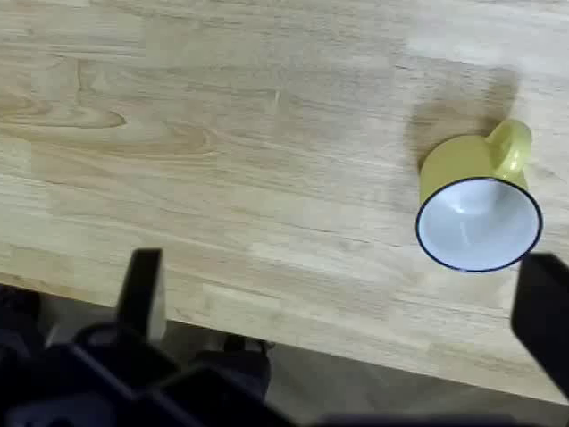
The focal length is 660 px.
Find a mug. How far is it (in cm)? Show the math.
Location: (477, 225)
Opposite edges: (467, 135), (485, 271)
Size in the image = √((485 - 467)² + (271 - 135)²) = 137 px
Actual size ≈ 11.8 cm
Depth = focal length · actual size / size in the image = 660 · 11.8 / 137 = 56.8 cm
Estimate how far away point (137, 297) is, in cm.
13.0
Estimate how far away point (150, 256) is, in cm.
14.6
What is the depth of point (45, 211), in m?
0.752
